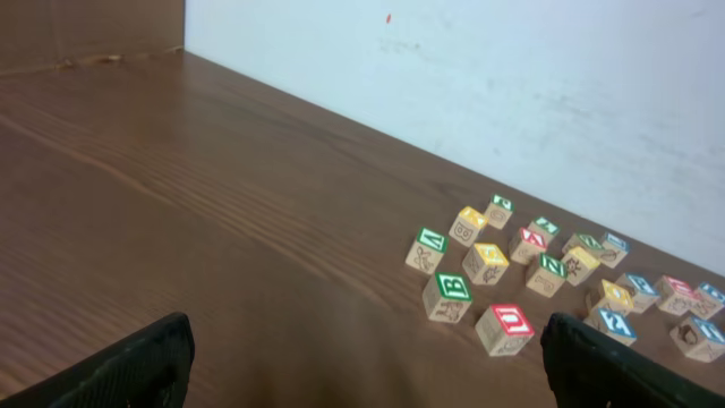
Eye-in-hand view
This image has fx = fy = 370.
Q1. The spot at pixel (546, 129) or the spot at pixel (11, 249): which one is farther away from the camera?
(a) the spot at pixel (546, 129) (b) the spot at pixel (11, 249)
A1. (a) the spot at pixel (546, 129)

Q2. how far is the spot at pixel (335, 388) from the spot at pixel (551, 231) in real life
(a) 20.9cm (b) 33.2cm
A2. (b) 33.2cm

Q3. Tell me how far it is between the spot at pixel (11, 249) and the spot at pixel (479, 362).
(a) 23.1cm (b) 35.9cm (c) 14.9cm (d) 55.8cm
A3. (b) 35.9cm

Q4. In the actual world, the spot at pixel (299, 44) is how far from the spot at pixel (546, 129)?
(a) 40.8cm (b) 19.0cm
A4. (a) 40.8cm

Q5. Could you estimate how far the spot at pixel (299, 44) is from the camera?
(a) 42.1cm (b) 20.8cm (c) 29.6cm (d) 59.8cm
A5. (d) 59.8cm

Q6. Find the distance between the spot at pixel (573, 44) and the camera.
(a) 15.9cm (b) 27.7cm (c) 48.3cm
A6. (c) 48.3cm

